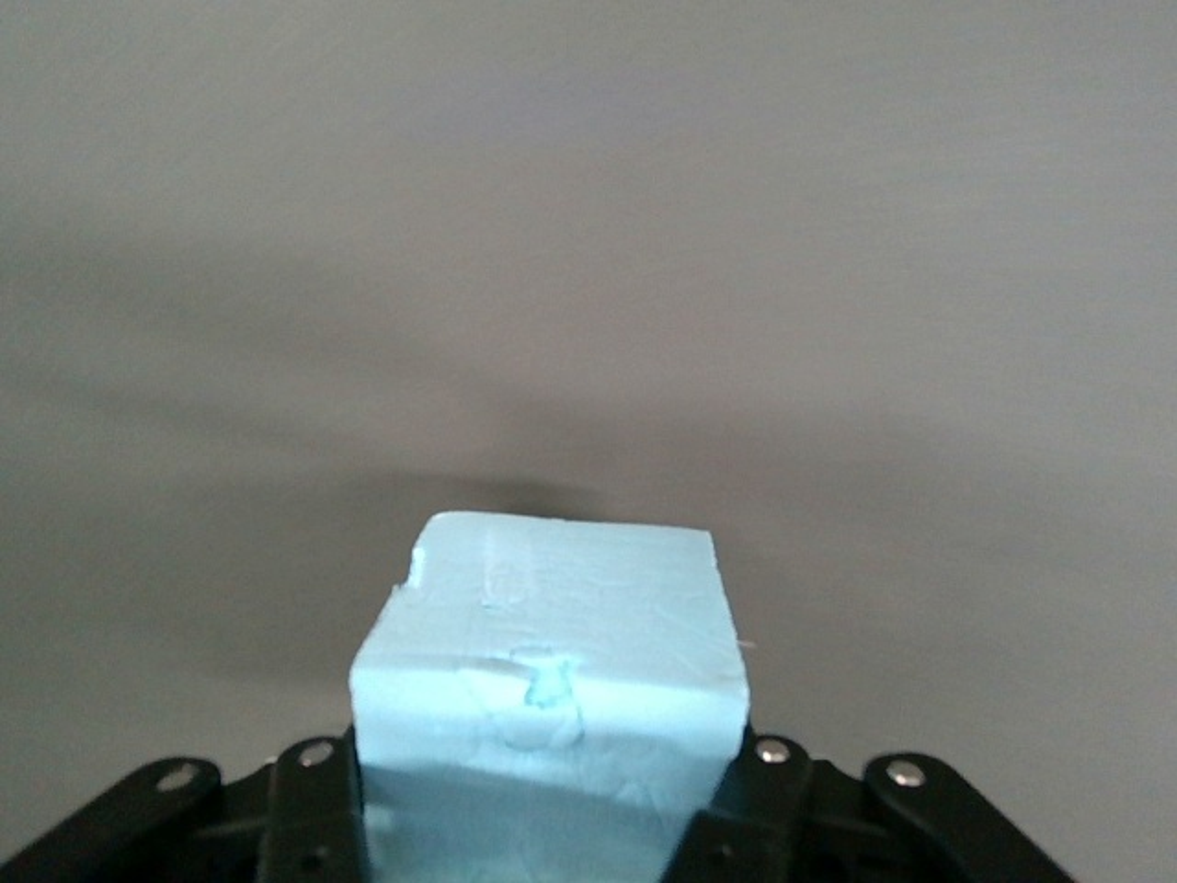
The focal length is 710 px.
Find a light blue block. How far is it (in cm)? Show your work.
Location: (548, 681)
Edges: (354, 698), (747, 698)
Span in pixels = 747 - 354 = 393 px
Actual span ~ 5.9 cm
Distance from the camera = focal length * actual span / span in pixels = 710 * 5.9 / 393 = 10.7 cm
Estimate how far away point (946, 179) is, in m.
0.183
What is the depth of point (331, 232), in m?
0.175
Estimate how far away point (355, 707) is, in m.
0.106
